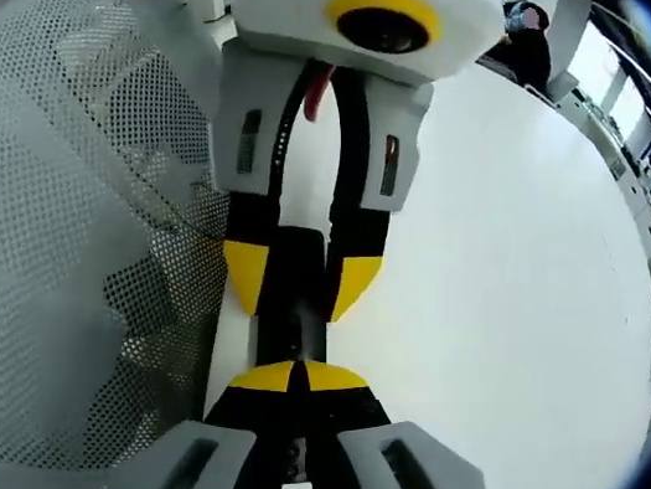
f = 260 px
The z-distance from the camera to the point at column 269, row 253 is 0.115 m.
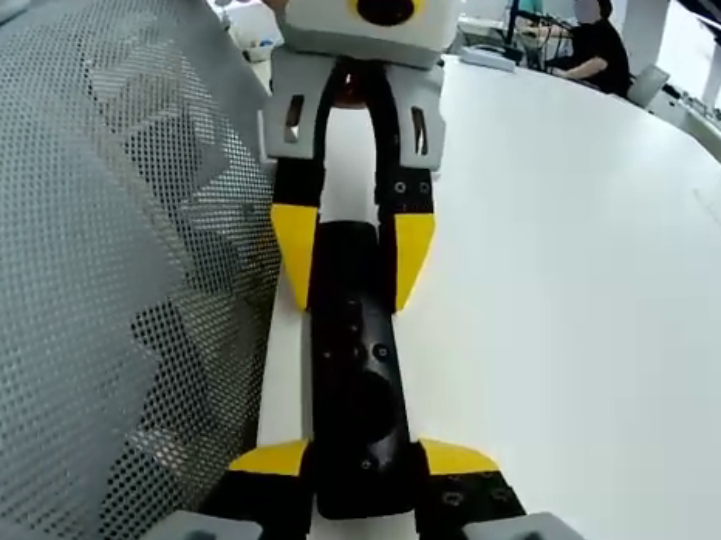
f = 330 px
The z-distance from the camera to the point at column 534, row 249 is 0.201 m.
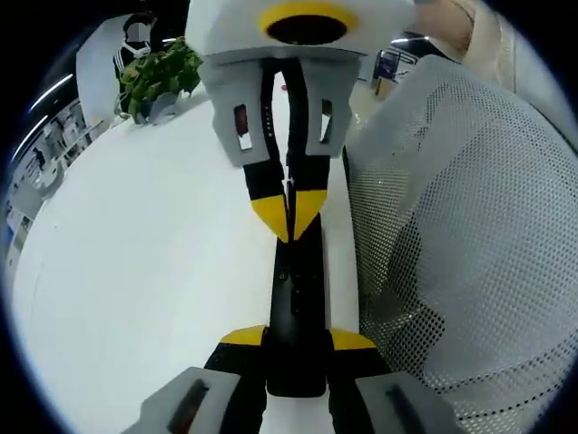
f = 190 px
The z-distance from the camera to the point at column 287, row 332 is 0.102 m.
